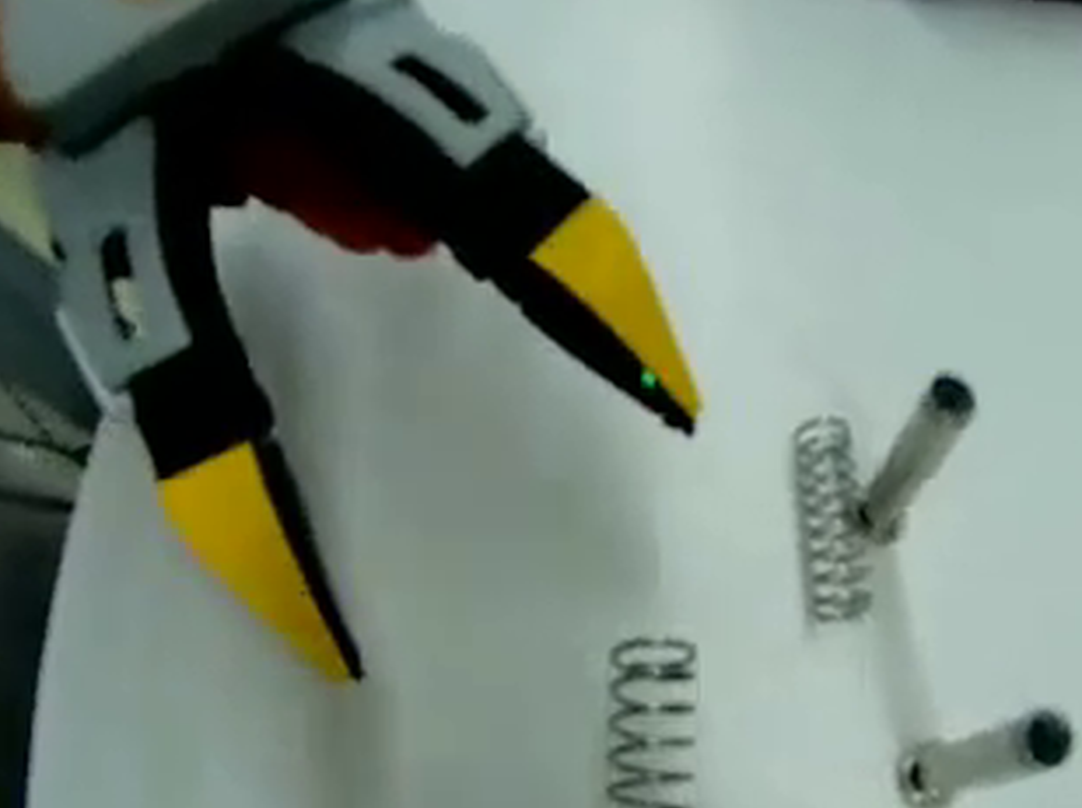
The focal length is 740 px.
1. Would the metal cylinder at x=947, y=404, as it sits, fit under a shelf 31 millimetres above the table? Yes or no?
No
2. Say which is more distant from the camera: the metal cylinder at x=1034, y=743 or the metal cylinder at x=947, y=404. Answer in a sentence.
Between the metal cylinder at x=947, y=404 and the metal cylinder at x=1034, y=743, the one that lies farther from the camera is the metal cylinder at x=947, y=404.
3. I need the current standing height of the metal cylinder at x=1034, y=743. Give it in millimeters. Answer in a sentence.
In this pose, the height of the metal cylinder at x=1034, y=743 is 58 millimetres.
